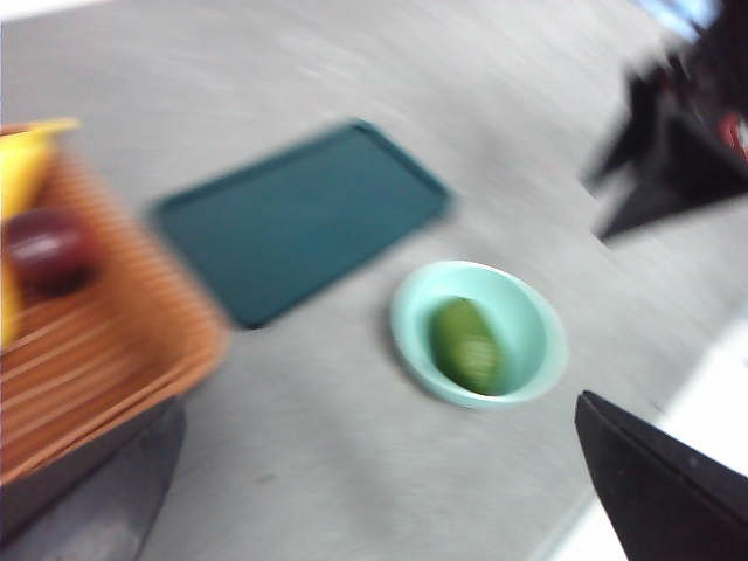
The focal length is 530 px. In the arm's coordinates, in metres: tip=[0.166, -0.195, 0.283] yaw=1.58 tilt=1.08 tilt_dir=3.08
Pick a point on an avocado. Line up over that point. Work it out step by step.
Avocado: pixel (464, 344)
Spot straight below the gripper: below the picture
Offset right in the picture ~ 0.088 m
Offset up in the picture ~ 0.169 m
Picture right, in the arm's axes = (cos(yaw), sin(yaw)) = (cos(1.58), sin(1.58)) = (-0.009, 1.000)
Picture up, in the arm's axes = (-sin(yaw), cos(yaw)) = (-1.000, -0.009)
Move = offset right * picture right + offset up * picture up = 0.088 * (-0.009, 1.000) + 0.169 * (-1.000, -0.009) = (-0.170, 0.086) m
Target = tip + move = (0.166, -0.195) + (-0.170, 0.086) = (-0.004, -0.109) m
Distance to move = sqrt((-0.170)**2 + 0.086**2) = 0.191 m
Lined up before the move (within 0.02 m)? 0.191 >= 0.02, so no
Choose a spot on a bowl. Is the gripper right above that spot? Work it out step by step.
Bowl: pixel (403, 316)
Spot straight below the gripper: below the picture
Offset right in the picture ~ 0.042 m
Offset up in the picture ~ 0.195 m
Picture right, in the arm's axes = (cos(yaw), sin(yaw)) = (cos(1.58), sin(1.58)) = (-0.009, 1.000)
Picture up, in the arm's axes = (-sin(yaw), cos(yaw)) = (-1.000, -0.009)
Move = offset right * picture right + offset up * picture up = 0.042 * (-0.009, 1.000) + 0.195 * (-1.000, -0.009) = (-0.195, 0.040) m
Target = tip + move = (0.166, -0.195) + (-0.195, 0.040) = (-0.029, -0.155) m
Distance to move = sqrt((-0.195)**2 + 0.040**2) = 0.199 m
Lined up (within 0.02 m)? 0.199 >= 0.02, so no
